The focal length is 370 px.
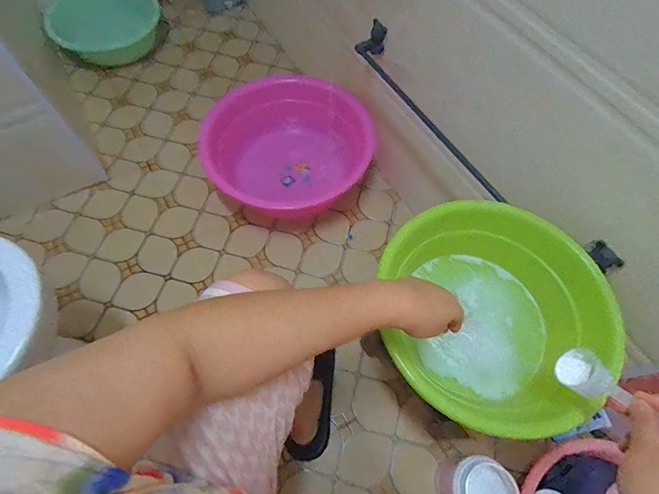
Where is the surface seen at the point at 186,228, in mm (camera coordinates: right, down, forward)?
(-393, -50, 1013)

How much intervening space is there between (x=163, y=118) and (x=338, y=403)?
3.206ft

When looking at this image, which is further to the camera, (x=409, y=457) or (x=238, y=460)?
(x=409, y=457)

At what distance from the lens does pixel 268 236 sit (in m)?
1.007

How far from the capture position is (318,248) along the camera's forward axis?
1000 millimetres

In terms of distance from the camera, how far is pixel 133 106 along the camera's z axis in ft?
3.885

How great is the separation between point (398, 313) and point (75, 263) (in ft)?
2.991

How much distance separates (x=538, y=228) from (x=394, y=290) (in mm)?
353

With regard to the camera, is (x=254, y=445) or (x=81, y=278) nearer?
(x=254, y=445)

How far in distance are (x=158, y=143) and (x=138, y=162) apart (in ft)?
0.277

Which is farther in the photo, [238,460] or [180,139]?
[180,139]

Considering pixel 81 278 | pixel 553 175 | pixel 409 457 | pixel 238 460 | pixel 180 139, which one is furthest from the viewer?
pixel 180 139

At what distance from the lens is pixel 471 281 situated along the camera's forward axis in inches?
25.84

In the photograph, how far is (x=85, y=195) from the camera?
1.025 metres

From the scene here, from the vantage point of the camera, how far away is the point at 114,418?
0.282m

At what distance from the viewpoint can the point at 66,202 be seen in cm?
102.2

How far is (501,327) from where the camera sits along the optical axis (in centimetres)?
61.7

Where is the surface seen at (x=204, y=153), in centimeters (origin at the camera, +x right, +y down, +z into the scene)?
(-34.1, -25.5, 100.6)

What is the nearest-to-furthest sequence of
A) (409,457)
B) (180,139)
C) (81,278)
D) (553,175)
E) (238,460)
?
1. (238,460)
2. (553,175)
3. (409,457)
4. (81,278)
5. (180,139)

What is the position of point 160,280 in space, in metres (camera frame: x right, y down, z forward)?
(-0.429, 0.084, 0.937)

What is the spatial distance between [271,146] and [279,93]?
148 millimetres

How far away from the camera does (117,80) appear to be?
3.957 ft

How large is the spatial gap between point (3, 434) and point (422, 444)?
0.738 meters
